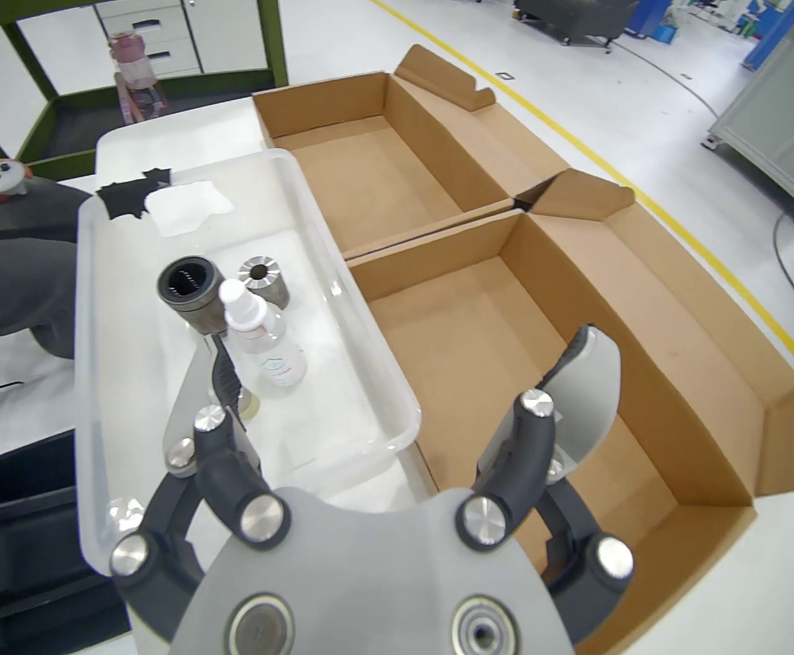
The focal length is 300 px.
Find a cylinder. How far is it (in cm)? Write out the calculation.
Position in the image: (188, 283)
Endpoints: (189, 257), (192, 327)
Apparent span = √((192 - 189)² + (327 - 257)²) = 70 px
Real span ≈ 6.3 cm
Distance = focal length · real span / apparent span = 300 · 6.3 / 70 = 27.0 cm
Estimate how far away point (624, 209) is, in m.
0.420
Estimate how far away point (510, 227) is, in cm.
32.9
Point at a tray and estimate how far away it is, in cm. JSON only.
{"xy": [324, 435], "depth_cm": 26.5}
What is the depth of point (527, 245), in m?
0.326
